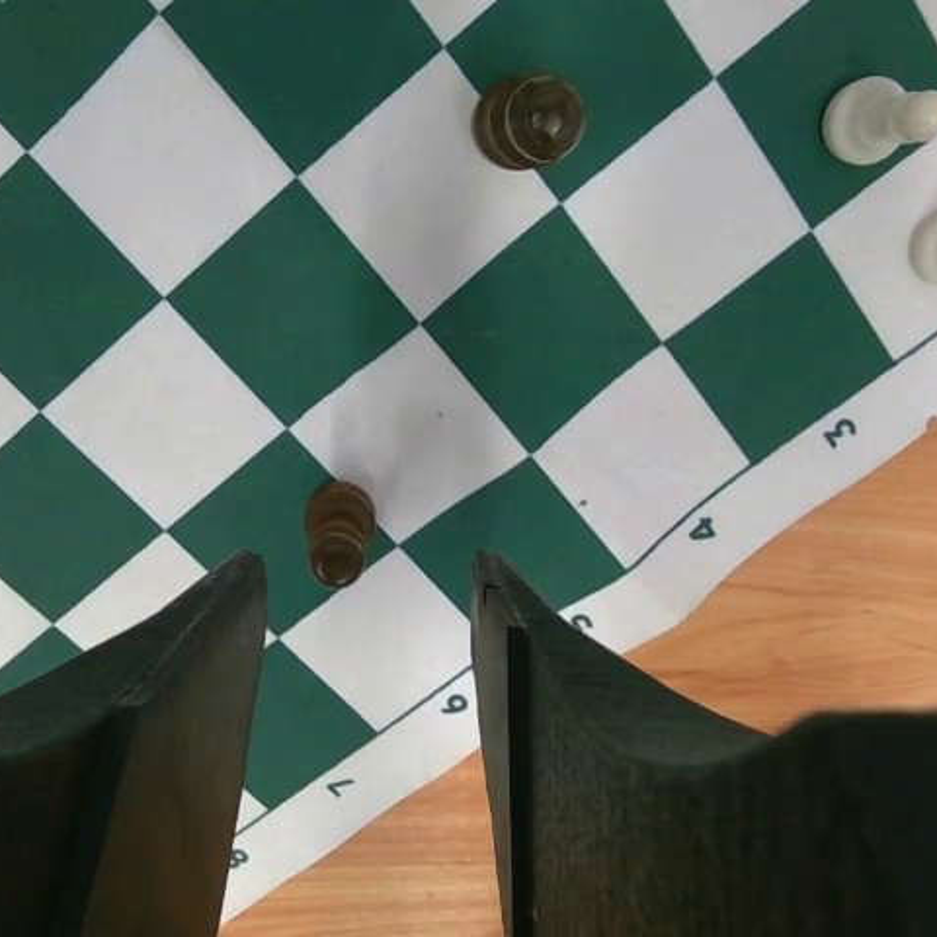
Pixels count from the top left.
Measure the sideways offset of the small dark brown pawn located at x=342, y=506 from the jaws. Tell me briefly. Should be 7 millimetres to the left.
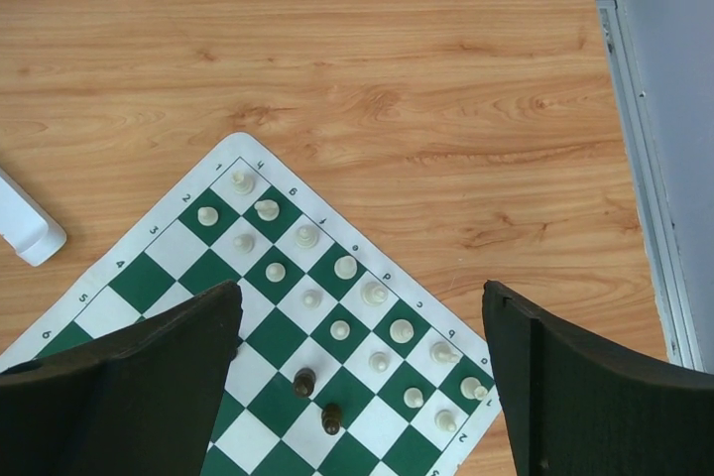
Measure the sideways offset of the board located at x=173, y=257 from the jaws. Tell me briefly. Should be 164 millimetres to the left.
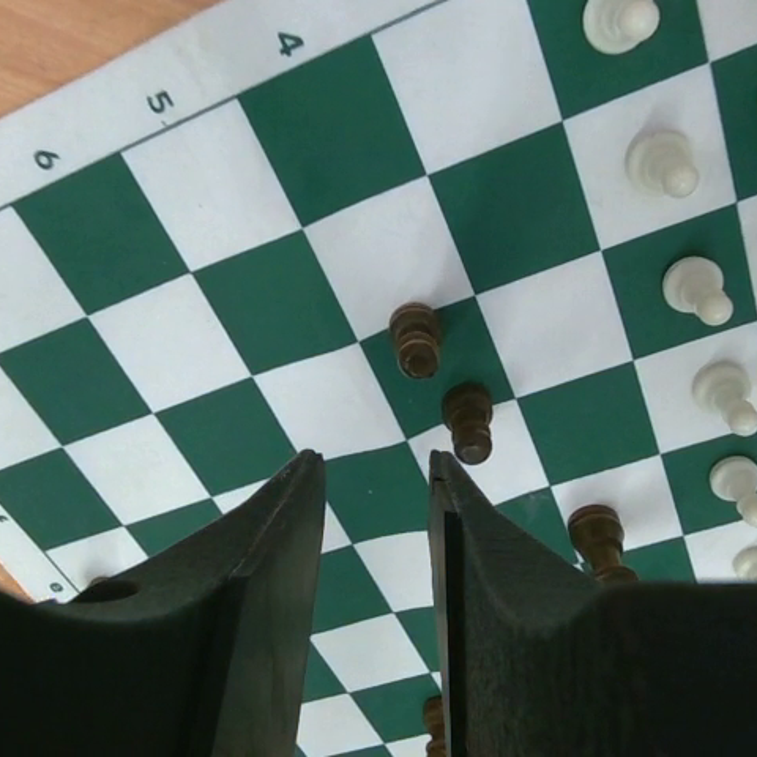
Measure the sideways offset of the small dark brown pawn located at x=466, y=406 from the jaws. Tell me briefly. Should be 25 millimetres to the right.
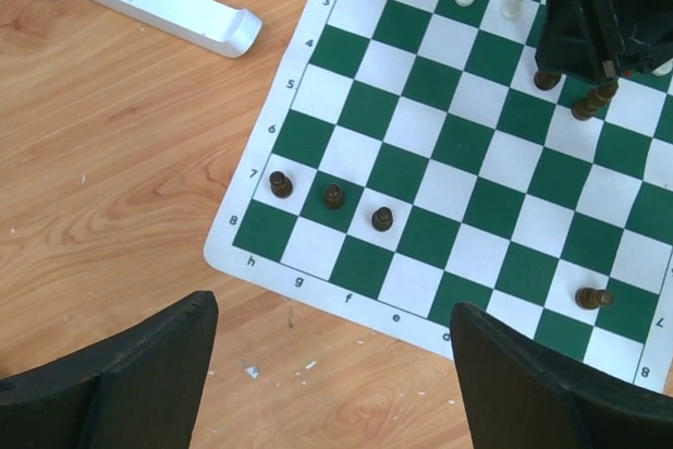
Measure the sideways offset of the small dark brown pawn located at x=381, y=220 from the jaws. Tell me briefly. Should be 31 millimetres to the right.
